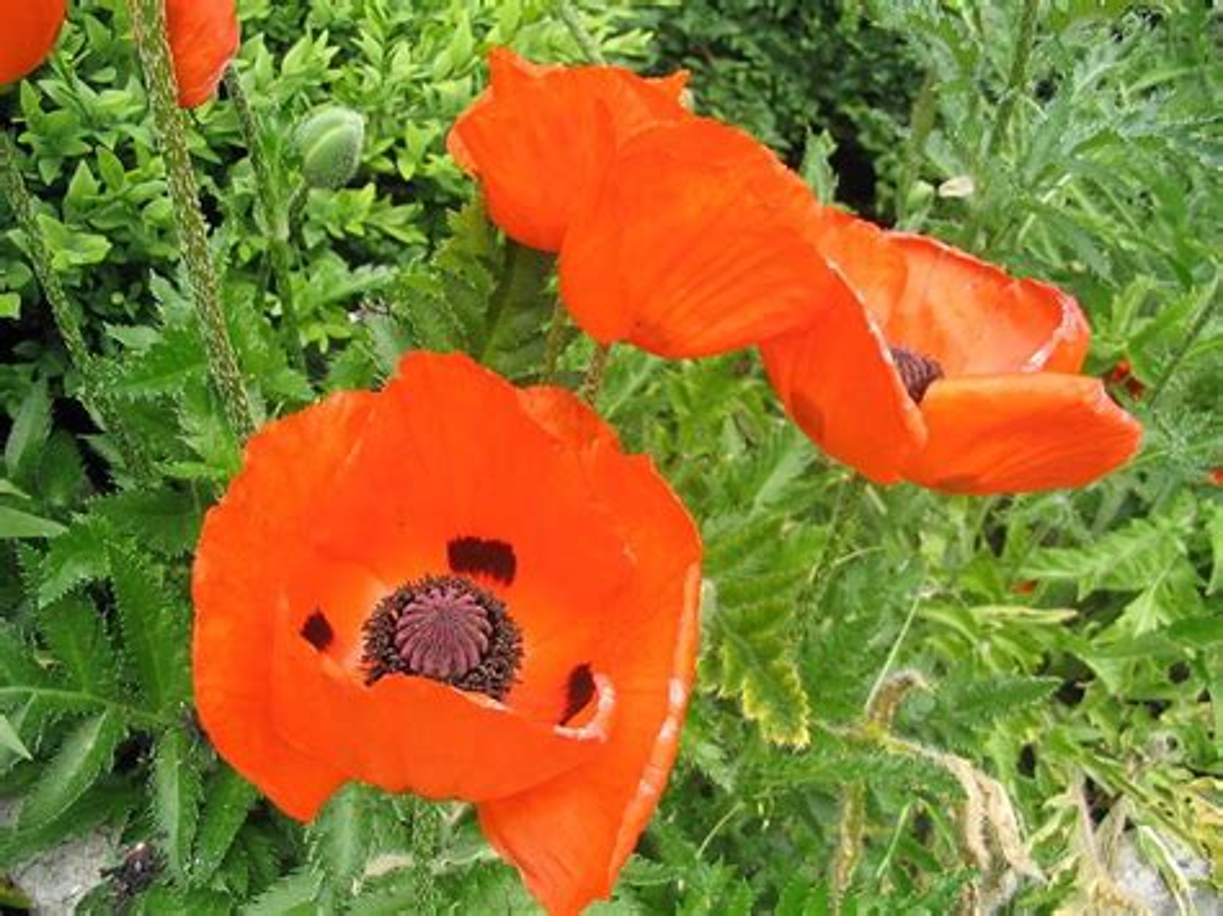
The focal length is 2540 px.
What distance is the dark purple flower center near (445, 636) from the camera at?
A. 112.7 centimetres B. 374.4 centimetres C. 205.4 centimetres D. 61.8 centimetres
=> D
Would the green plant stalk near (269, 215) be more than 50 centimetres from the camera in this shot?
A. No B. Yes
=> B
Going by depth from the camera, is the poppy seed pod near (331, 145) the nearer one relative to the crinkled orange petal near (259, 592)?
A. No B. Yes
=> A
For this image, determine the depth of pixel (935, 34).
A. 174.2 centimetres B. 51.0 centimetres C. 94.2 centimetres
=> C
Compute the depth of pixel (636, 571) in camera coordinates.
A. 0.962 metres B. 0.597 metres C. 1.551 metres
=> B
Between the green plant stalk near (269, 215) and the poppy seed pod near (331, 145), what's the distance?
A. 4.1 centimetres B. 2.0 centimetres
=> A
